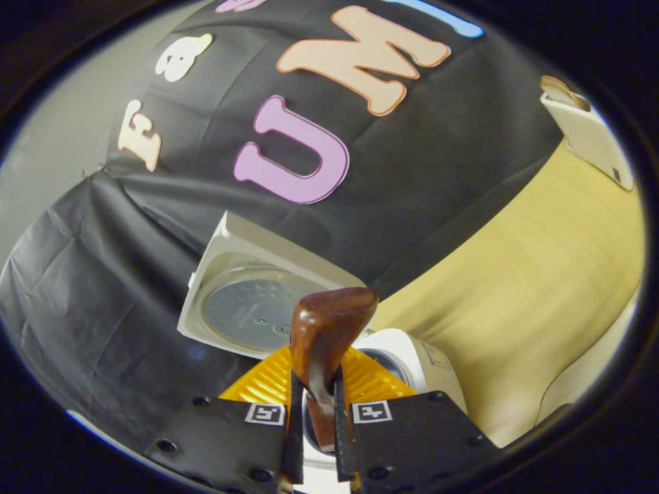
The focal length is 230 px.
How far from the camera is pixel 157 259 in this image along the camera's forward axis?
55.4 cm

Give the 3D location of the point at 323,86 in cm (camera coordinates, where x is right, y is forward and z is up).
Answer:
(-0.6, 37.5, 41.2)

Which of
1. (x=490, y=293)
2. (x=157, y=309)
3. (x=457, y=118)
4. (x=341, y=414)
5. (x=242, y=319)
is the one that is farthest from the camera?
(x=157, y=309)

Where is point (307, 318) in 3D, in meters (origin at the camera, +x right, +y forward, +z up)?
(-0.008, 0.076, -0.029)

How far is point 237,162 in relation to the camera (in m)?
0.543

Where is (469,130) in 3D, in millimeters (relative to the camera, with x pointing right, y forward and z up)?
(355, 396, 333)

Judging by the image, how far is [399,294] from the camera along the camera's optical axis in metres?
0.565

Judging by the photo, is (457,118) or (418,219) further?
(418,219)

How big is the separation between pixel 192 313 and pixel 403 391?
0.769 ft

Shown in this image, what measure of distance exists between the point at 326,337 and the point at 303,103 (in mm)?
536

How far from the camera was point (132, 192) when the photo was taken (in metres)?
0.614

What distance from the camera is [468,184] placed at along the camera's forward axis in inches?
19.08

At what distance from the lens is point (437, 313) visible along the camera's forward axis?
412 mm

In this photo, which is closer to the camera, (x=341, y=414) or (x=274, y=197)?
(x=341, y=414)

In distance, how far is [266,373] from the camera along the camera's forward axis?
92 mm

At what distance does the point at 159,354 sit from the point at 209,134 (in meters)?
0.699

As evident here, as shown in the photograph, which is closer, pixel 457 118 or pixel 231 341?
pixel 231 341

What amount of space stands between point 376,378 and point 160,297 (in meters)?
0.660

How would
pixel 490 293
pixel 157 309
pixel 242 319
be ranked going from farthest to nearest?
pixel 157 309 → pixel 490 293 → pixel 242 319

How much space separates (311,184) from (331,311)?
20.66 inches

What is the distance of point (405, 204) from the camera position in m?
0.546

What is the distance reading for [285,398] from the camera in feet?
0.243
